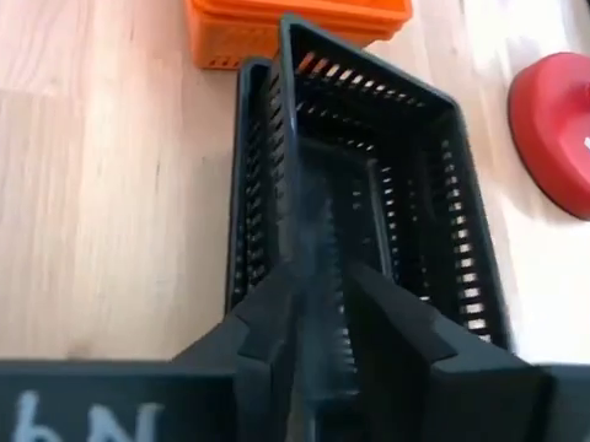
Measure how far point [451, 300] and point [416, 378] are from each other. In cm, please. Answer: That's roughly 11.9 cm.
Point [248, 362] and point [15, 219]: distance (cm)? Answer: Estimated: 16.8 cm.
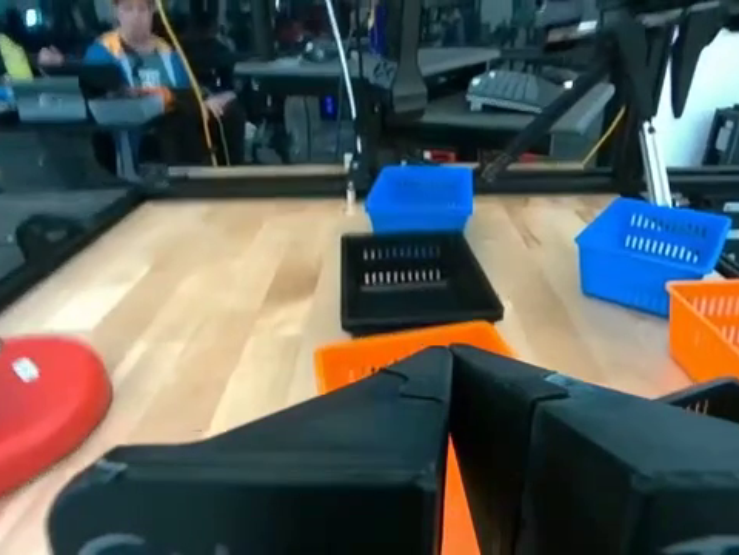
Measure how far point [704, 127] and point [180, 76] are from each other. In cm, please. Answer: That's roughly 323.9 cm.
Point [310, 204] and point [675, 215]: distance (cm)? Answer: Estimated: 50.8 cm.
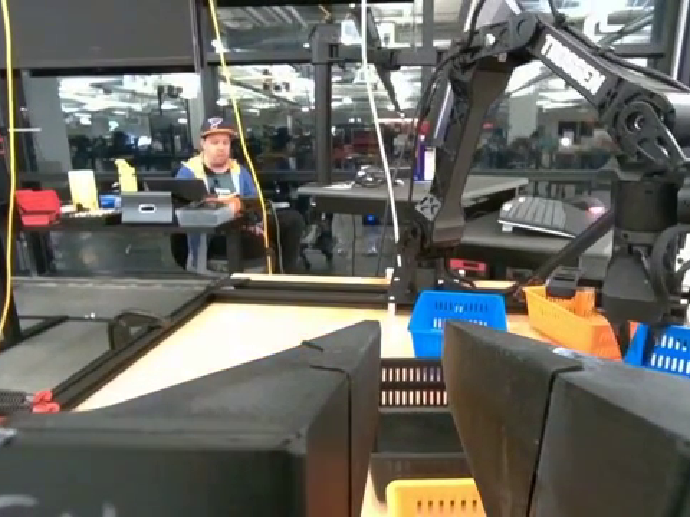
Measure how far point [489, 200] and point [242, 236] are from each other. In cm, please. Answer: That's roughly 162.2 cm.
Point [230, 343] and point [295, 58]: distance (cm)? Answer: Estimated: 307.7 cm.
